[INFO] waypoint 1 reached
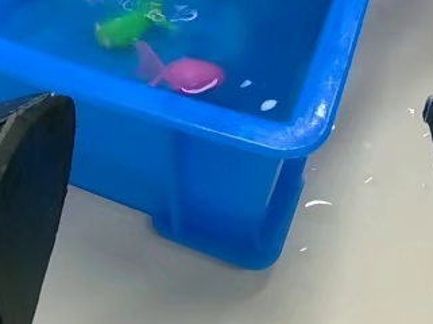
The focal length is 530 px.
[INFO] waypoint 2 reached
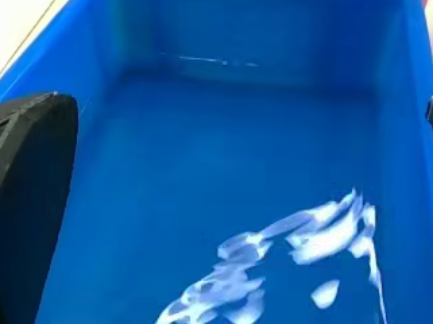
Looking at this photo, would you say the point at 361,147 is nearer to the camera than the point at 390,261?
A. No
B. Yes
A
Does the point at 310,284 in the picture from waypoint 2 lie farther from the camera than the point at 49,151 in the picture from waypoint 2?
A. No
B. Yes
B
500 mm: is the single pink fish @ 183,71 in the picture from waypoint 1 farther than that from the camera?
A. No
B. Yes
A
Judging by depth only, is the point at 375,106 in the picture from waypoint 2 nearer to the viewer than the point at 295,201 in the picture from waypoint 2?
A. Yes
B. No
B
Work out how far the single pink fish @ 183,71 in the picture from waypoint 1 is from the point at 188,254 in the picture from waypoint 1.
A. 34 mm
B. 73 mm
B
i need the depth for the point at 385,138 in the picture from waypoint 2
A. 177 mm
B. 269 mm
B
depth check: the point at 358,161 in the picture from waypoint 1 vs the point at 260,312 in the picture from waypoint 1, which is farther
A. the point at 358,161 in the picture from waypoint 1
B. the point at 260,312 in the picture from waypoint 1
A
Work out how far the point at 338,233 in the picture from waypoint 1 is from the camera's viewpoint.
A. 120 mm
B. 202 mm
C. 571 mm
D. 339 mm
B
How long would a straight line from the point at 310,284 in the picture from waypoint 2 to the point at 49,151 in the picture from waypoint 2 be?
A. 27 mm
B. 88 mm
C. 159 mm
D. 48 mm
C
